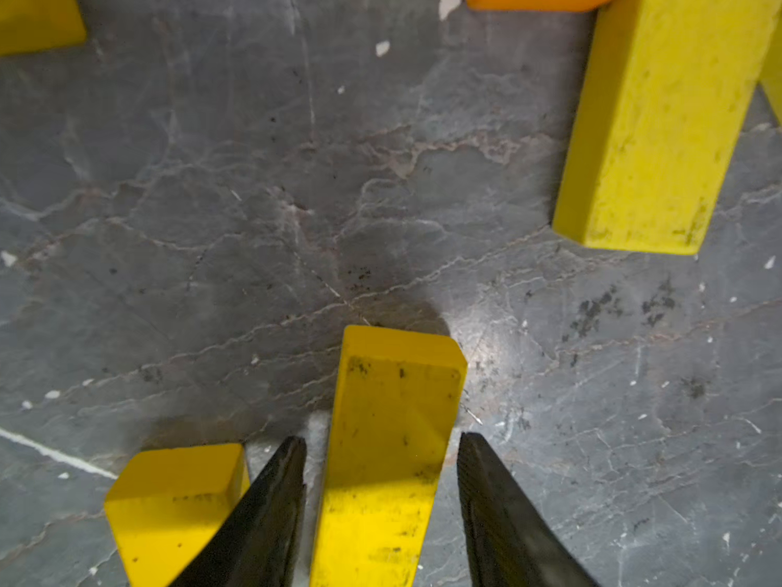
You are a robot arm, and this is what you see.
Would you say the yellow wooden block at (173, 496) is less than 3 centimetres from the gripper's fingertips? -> no
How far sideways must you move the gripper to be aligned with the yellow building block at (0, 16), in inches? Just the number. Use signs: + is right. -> -2.4
